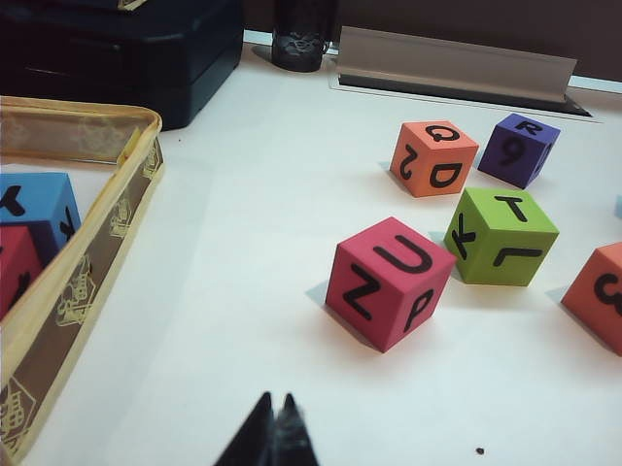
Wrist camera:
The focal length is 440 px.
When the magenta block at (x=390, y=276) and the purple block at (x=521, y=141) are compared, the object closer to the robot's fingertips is the magenta block.
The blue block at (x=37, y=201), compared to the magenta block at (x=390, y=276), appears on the left side in the image.
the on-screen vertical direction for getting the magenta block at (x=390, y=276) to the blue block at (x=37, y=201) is up
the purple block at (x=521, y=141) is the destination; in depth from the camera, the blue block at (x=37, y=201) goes farther
